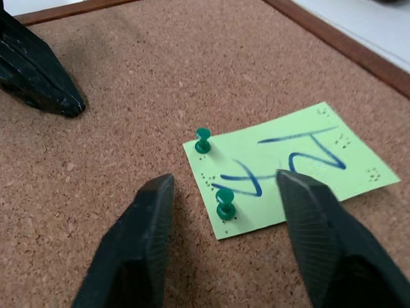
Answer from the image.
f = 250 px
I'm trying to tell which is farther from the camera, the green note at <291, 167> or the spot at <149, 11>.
the spot at <149, 11>
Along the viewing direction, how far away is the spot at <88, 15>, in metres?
0.208 metres
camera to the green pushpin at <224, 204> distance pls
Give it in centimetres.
9.6 centimetres
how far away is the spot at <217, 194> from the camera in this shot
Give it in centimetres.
10.1 centimetres
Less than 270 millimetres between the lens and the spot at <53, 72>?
yep
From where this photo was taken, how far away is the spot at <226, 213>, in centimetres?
10.0 centimetres
